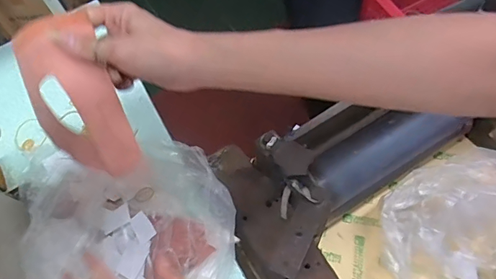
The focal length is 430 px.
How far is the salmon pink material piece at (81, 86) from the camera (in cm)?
37.7
